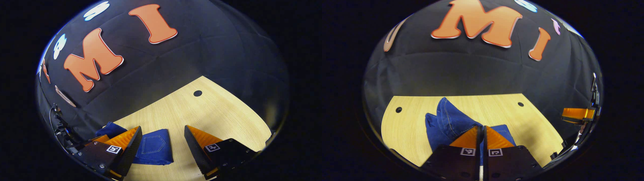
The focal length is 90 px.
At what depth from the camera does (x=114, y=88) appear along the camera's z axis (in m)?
0.462

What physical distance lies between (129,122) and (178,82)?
506mm

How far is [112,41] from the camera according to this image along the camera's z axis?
302 mm

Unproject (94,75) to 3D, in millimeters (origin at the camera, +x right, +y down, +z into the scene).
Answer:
(-368, -98, 367)

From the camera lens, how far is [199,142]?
0.083 m

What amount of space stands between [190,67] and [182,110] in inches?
12.45

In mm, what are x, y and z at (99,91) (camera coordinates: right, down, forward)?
(-386, 1, 436)

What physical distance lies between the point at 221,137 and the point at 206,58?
547 mm

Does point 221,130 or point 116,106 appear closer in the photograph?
point 221,130

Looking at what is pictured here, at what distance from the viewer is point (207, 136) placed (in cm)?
9.2

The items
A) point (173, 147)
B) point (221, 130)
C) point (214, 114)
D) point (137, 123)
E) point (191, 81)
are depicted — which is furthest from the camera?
point (191, 81)

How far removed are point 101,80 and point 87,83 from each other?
107 millimetres

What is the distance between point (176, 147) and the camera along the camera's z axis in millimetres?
283

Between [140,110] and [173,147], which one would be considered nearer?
[173,147]

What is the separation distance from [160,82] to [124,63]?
0.827ft

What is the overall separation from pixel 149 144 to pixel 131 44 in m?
0.550

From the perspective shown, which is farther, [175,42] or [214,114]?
[175,42]

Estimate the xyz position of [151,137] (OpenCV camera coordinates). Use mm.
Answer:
(-46, 261, 366)

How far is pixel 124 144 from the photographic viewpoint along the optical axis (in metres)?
0.080

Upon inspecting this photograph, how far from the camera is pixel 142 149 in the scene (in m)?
0.310

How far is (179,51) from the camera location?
43.3 cm

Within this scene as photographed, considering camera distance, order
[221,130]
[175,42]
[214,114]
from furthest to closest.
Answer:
[175,42], [214,114], [221,130]

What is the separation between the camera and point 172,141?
319 mm
